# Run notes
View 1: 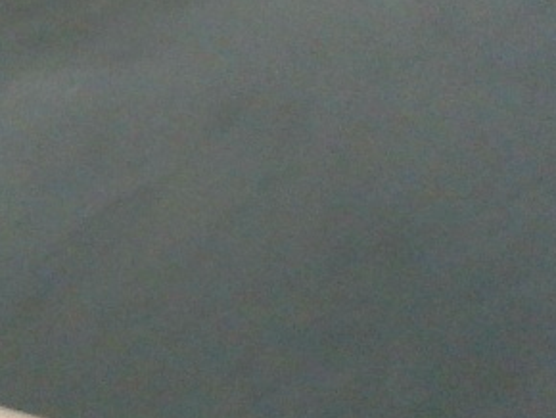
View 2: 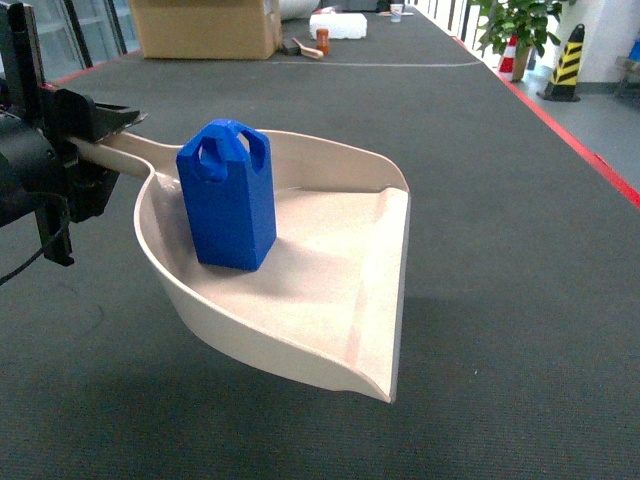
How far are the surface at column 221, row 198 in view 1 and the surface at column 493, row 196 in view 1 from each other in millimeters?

230 millimeters.

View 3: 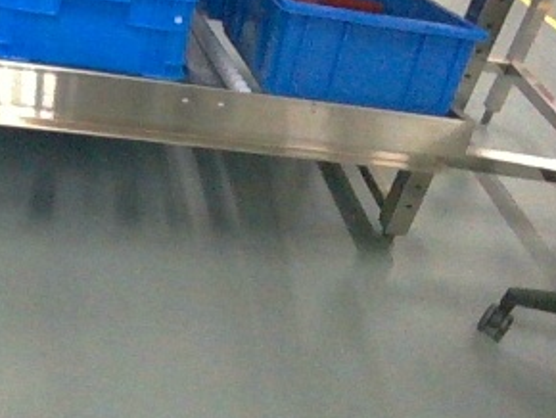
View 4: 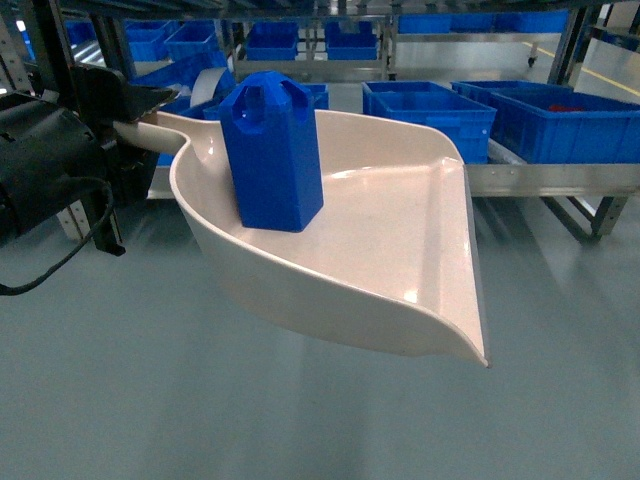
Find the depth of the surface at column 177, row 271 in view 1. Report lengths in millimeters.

620 millimeters.

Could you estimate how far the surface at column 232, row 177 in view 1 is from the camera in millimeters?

725 millimeters.

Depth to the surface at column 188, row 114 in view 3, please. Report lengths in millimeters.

1263 millimeters.

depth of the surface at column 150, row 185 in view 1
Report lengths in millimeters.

730 millimeters.

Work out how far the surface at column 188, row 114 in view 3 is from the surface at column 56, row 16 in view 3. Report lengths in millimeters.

265 millimeters.

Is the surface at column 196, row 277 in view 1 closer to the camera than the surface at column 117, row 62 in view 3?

Yes.

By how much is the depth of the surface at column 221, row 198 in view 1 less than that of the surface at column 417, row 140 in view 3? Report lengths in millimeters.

698 millimeters.

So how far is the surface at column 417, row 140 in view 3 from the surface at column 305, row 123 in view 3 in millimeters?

211 millimeters.

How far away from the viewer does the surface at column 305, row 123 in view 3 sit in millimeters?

1323 millimeters.

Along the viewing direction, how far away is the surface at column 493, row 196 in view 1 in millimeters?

652 millimeters.

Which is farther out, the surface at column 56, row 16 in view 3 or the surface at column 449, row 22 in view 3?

The surface at column 449, row 22 in view 3.

